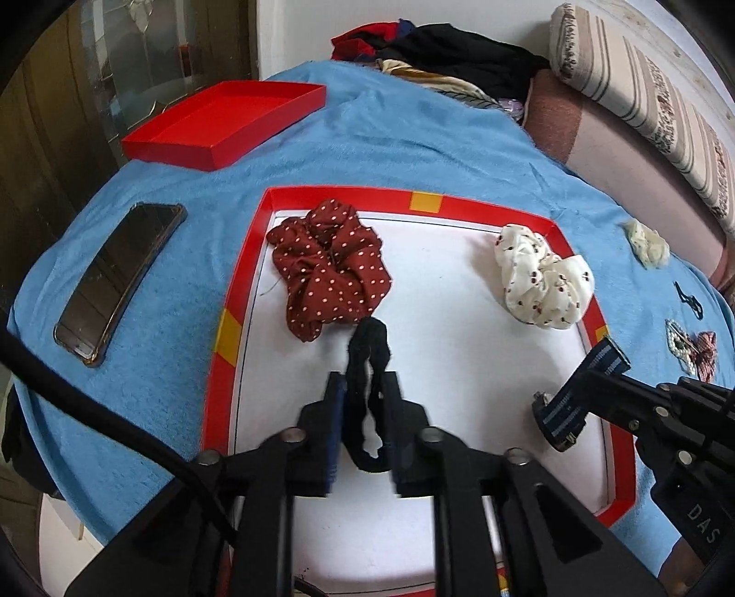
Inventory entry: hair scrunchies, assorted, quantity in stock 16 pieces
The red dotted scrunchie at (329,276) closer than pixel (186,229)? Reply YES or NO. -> YES
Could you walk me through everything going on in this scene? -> A black gripper reaches over a white tray with a red and yellow rim, which holds a dark red dotted scrunchie, a white dotted scrunchie, a black loop and a small dark item with a patterned side. Around the tray, on blue fabric, are a dark phone, an empty red tray and a few small accessories. A pile of clothes and a striped cushion or bolster are at the back.
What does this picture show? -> It shows a black gripper over a red-rimmed white tray of scrunchies and other small items, set on blue fabric with a phone and a red tray nearby.
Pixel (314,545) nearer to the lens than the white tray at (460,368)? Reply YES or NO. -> YES
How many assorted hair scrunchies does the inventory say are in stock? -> The inventory lists 16 pieces in stock.
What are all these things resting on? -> They are resting on a surface covered with blue fabric.
